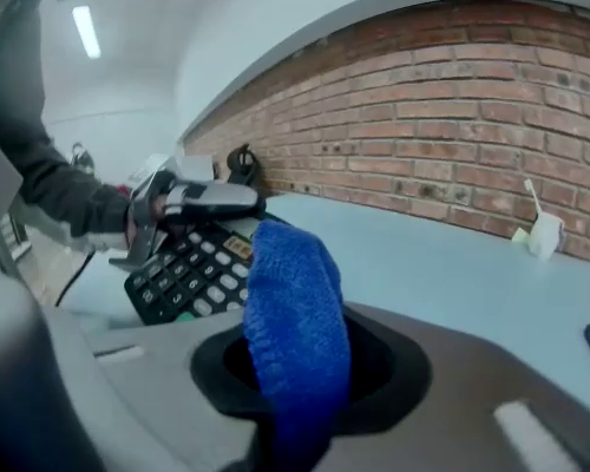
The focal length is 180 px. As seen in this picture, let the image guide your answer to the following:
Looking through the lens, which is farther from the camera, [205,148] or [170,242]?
[205,148]

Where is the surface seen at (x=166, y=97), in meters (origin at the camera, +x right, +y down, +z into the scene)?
(-2.414, -2.394, 2.330)

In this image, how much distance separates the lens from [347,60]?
0.45m

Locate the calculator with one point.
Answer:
[189,266]

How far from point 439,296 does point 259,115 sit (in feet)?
3.87

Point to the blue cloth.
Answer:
(294, 326)

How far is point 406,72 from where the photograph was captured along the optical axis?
1.115 ft

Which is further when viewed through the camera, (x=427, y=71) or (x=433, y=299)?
(x=427, y=71)

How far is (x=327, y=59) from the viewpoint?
1.648ft

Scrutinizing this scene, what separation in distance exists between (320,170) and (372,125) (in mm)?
288

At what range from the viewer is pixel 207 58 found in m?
1.02

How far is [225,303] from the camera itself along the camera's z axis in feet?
0.45

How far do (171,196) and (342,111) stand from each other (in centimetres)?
63.7

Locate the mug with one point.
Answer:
[544, 233]

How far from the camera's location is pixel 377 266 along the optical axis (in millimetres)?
309

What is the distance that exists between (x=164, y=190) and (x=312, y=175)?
65.9 cm

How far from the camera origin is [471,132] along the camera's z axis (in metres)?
0.29

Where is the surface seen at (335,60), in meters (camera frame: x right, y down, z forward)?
(0.142, -0.667, 0.482)

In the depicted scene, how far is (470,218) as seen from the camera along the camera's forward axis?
1.186ft

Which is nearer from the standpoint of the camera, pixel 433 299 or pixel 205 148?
pixel 433 299
